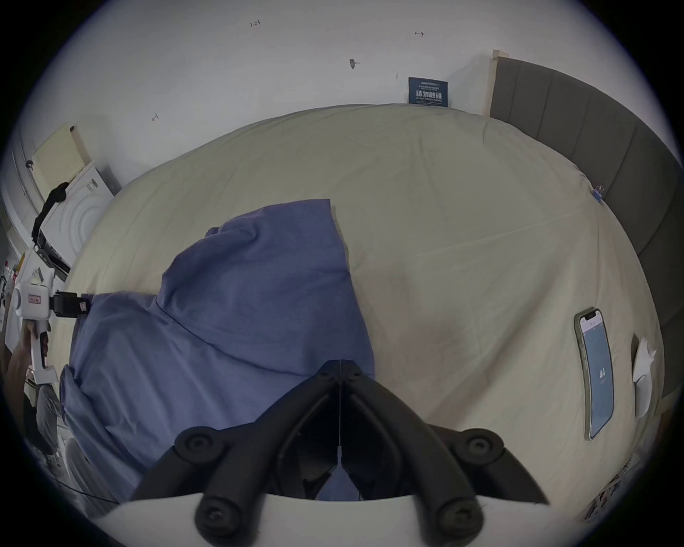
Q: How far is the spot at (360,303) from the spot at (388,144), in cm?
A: 29.9cm or so.
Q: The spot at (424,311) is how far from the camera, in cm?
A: 14.4cm or so.
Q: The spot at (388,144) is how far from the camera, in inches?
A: Estimated at 11.9in.
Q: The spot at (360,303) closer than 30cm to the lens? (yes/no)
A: Yes
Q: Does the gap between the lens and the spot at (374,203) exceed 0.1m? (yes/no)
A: Yes
